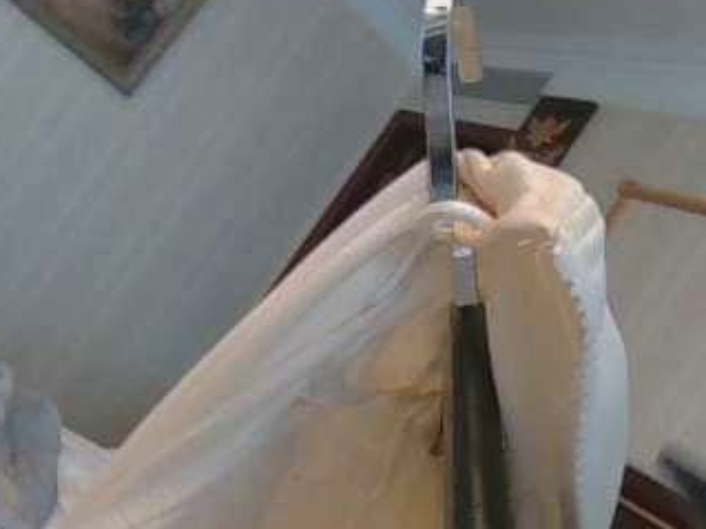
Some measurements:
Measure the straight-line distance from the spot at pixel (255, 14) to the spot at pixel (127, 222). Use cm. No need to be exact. approximately 98 cm
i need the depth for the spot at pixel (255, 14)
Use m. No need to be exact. approximately 3.68 m
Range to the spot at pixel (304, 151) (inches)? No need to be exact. approximately 154 in
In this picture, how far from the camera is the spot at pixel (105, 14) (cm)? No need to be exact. approximately 339 cm
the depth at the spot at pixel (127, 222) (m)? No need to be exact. approximately 3.61 m
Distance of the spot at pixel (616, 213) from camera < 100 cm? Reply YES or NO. NO
